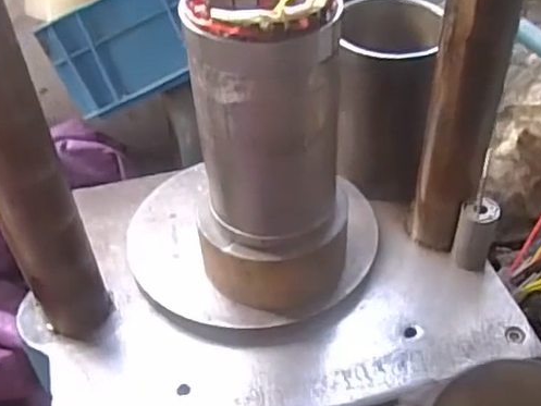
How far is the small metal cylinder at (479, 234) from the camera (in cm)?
68.6
